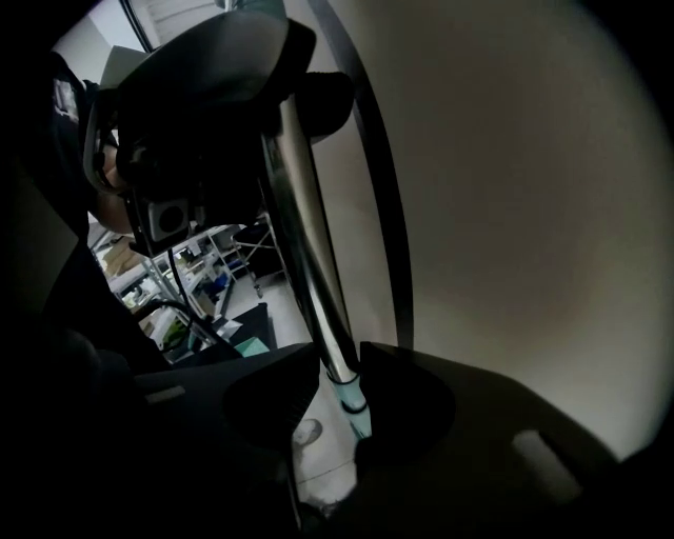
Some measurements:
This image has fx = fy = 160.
Who's closer to the camera, point x=252, y=228 or point x=242, y=292? Format: JSON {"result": "point x=252, y=228"}
I'm trying to figure out how much farther back point x=262, y=279 is than point x=342, y=326. Any idea, in m? Format: JSON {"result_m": 2.10}
What's the length of the vector from point x=342, y=326 to point x=252, y=228, in m? Format: JSON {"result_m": 1.91}
I need to know: is point x=293, y=352 nearer the camera than point x=198, y=286 is? Format: JSON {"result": true}
What's the range from the camera to point x=216, y=260, in m? Format: JSON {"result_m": 2.24}
How far is point x=216, y=260 away from point x=262, y=279, in m? Format: JSON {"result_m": 0.95}
